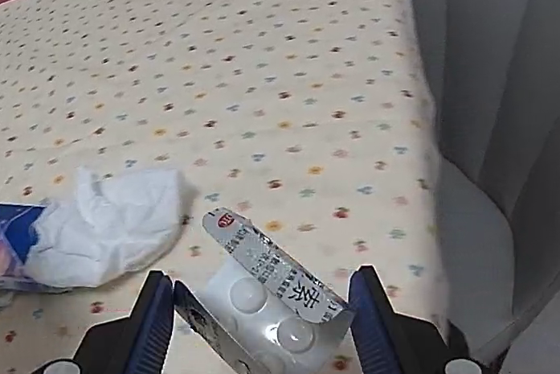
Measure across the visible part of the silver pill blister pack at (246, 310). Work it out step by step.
True size ≈ 3.5 cm
Opposite edges: (214, 350), (291, 257)
Size in pixels = √((291 − 214)² + (350 − 257)²) = 121 px
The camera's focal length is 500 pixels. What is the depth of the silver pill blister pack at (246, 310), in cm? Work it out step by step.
Depth = focal length × true size ÷ size in pixels = 500 × 3.5 ÷ 121 = 14.5 cm
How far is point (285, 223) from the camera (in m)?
0.268
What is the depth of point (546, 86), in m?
0.480
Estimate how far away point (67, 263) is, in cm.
24.4
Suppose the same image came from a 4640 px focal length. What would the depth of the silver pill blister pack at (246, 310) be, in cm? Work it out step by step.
Depth = focal length × true size ÷ size in pixels = 4640 × 3.5 ÷ 121 = 134.2 cm
